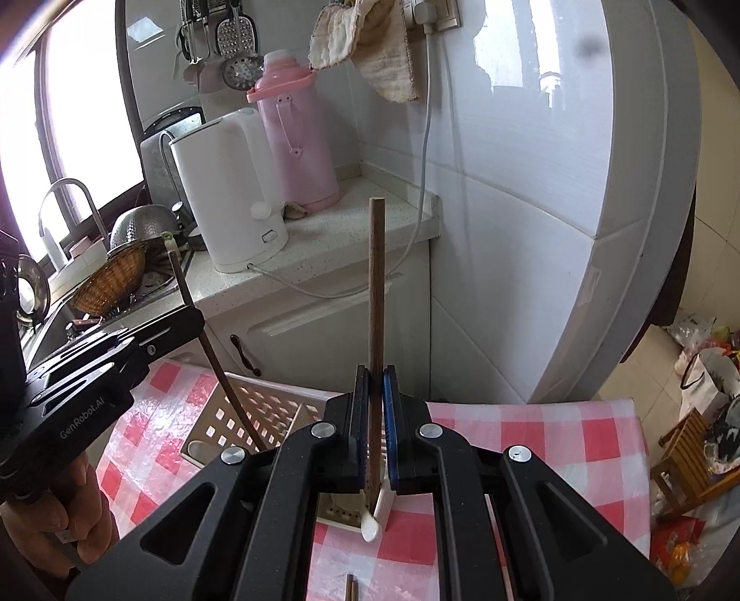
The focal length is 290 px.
| estimated 3D distance, the basket @ <267, 397> to the white spoon @ <370, 525> | 13 cm |
| depth at the basket @ <267, 397> | 21 cm |
| dist point <260, 159> to point <579, 488> | 56 cm |
| point <330, 185> depth | 57 cm |
| the white spoon @ <370, 525> distance to camera | 13 cm |
| real distance point <525, 140> to point <309, 250> | 35 cm |
| estimated depth of point <579, 488> | 20 cm |
| point <309, 250> distance from lens | 45 cm |
